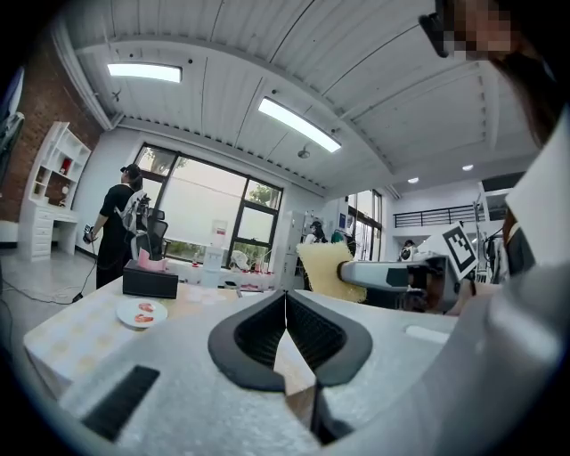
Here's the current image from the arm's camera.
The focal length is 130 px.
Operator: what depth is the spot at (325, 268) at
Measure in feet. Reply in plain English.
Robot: Approximately 0.5 ft.
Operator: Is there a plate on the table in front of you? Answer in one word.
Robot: Yes
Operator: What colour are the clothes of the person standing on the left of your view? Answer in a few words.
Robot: Mostly black
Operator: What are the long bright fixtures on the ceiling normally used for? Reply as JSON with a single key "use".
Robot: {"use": "lighting the room"}
